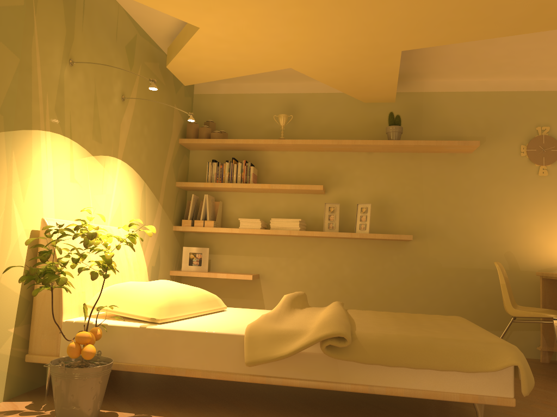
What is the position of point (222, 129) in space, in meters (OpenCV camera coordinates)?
(-0.54, -0.77, 4.66)

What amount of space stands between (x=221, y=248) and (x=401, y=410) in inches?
97.8

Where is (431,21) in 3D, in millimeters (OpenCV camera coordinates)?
(890, -1090, 2813)

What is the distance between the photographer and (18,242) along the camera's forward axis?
2364 millimetres

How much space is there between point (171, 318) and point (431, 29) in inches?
88.6

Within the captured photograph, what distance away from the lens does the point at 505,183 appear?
13.8ft

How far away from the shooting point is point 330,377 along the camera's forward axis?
215 centimetres

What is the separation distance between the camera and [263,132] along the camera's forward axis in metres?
4.59

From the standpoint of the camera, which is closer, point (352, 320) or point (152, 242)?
point (352, 320)

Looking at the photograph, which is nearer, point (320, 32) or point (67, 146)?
point (67, 146)

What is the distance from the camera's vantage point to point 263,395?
2.61 m

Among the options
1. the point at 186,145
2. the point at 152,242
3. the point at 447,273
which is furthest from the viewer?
the point at 186,145

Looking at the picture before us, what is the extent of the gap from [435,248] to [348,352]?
242 centimetres

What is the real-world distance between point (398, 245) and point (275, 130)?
1.56 m

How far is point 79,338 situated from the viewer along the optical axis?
2.01m

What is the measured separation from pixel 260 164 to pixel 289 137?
373 millimetres

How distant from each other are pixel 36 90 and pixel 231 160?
2.30m

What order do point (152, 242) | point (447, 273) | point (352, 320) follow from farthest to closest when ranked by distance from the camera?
1. point (447, 273)
2. point (152, 242)
3. point (352, 320)

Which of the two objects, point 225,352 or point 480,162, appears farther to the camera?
point 480,162

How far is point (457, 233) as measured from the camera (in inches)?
166

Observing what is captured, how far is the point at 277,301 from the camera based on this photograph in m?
4.41

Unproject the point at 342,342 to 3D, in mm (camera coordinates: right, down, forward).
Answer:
(274, 571, 2047)

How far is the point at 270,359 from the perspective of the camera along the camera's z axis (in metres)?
2.08
